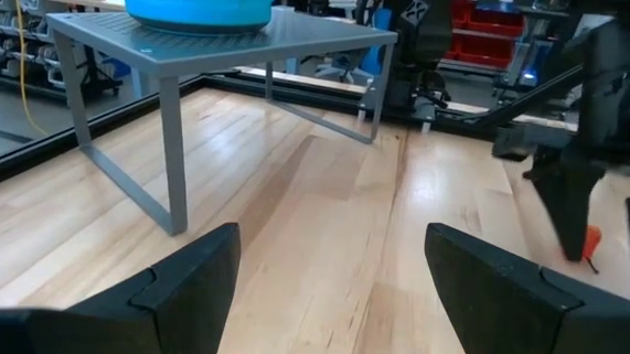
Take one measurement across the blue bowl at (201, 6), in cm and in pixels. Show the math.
Real size ≈ 12.9 cm
Edges: (127, 6), (270, 6)
Apparent size = 270 − 127 = 143 px
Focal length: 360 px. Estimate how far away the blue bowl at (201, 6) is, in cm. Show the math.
Distance from the camera = focal length × real size ÷ apparent size = 360 × 12.9 ÷ 143 = 32.5 cm
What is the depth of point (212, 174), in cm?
41.7
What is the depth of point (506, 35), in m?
3.508
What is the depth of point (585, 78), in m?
0.292
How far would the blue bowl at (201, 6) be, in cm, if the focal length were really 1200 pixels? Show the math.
Distance from the camera = focal length × real size ÷ apparent size = 1200 × 12.9 ÷ 143 = 108.3 cm
